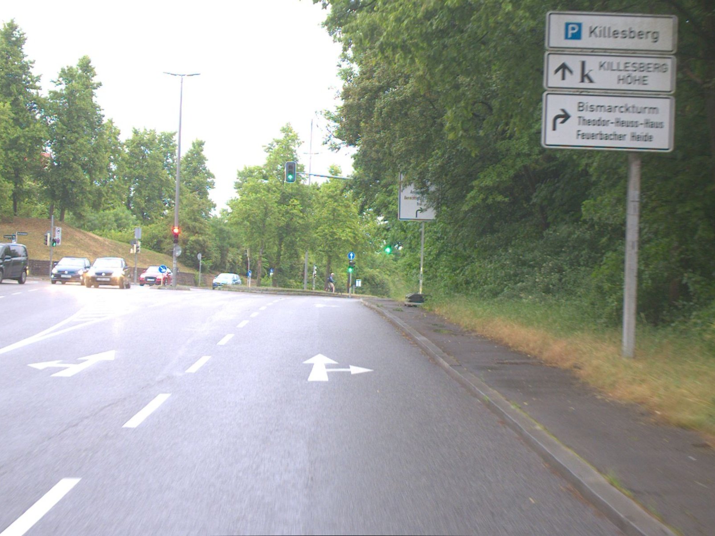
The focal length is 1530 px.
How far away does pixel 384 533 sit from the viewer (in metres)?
8.22

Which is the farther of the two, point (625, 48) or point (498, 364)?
point (498, 364)

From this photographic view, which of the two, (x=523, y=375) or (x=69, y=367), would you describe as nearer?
(x=523, y=375)

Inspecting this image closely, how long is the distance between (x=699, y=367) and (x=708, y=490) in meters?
6.53

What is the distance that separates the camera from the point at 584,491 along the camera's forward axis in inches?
382

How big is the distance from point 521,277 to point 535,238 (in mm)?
1611

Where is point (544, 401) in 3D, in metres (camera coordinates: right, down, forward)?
(1.76, 1.25, 14.45)

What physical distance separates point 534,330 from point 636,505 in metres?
15.3

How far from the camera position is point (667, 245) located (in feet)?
80.0

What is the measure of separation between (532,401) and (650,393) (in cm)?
111

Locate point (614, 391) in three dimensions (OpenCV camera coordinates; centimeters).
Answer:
(256, 123, 1530)

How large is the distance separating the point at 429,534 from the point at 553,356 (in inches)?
525

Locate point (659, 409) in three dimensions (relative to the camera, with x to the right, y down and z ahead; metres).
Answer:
(2.68, 1.25, 13.67)

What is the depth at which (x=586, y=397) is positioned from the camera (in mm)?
14918

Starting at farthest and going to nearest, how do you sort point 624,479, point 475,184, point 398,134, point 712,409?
point 475,184 > point 398,134 > point 712,409 > point 624,479

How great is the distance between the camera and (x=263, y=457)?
1119cm

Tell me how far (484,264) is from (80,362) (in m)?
21.4

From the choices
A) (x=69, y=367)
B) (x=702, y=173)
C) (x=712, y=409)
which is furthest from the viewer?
(x=702, y=173)

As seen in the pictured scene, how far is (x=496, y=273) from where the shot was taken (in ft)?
113

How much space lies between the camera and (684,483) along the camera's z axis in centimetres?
935

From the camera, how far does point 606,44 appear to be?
1758cm

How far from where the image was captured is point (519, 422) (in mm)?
13092

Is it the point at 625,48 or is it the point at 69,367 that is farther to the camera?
the point at 69,367
